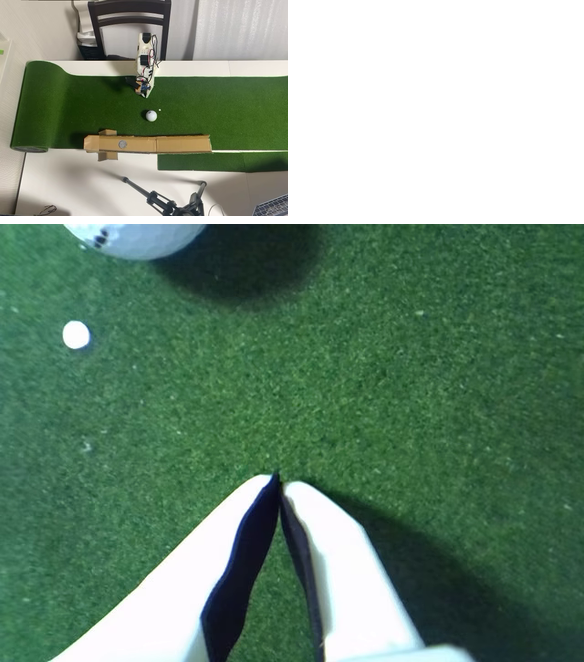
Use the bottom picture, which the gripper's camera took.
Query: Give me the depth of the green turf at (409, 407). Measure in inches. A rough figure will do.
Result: 4 inches
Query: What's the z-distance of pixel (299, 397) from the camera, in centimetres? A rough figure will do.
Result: 12 centimetres
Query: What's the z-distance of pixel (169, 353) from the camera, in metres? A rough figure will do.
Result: 0.12 metres
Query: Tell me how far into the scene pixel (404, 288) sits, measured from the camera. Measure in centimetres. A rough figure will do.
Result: 11 centimetres
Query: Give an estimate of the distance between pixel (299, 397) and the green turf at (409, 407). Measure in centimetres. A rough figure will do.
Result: 4 centimetres
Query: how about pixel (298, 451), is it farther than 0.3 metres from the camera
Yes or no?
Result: No
